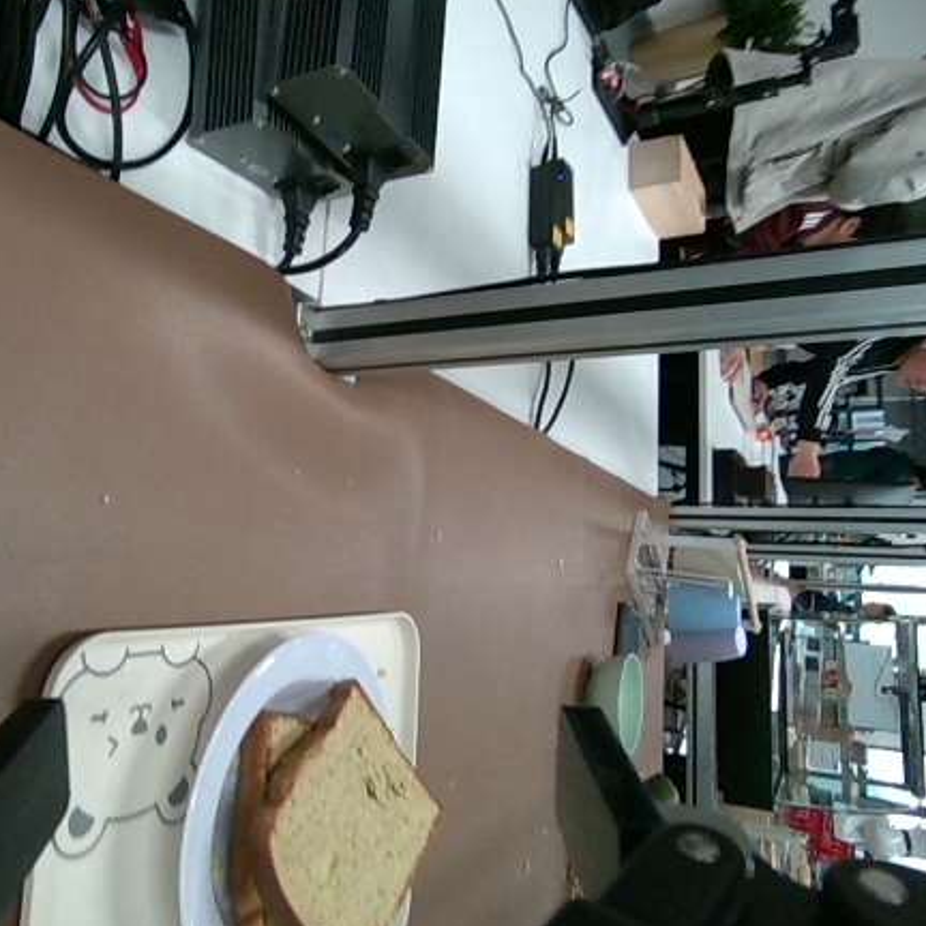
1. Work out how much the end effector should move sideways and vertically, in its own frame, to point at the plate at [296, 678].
left: 1.4 in and down: 5.0 in
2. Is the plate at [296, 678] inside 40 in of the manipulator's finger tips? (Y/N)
Y
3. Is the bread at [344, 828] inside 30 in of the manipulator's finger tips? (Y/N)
Y
